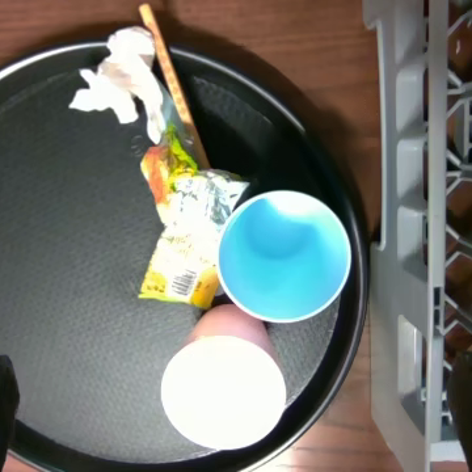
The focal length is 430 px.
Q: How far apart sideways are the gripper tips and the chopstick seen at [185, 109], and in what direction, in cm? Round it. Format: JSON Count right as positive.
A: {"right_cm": -3}
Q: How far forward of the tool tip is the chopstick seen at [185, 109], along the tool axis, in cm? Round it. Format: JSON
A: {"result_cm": 23}
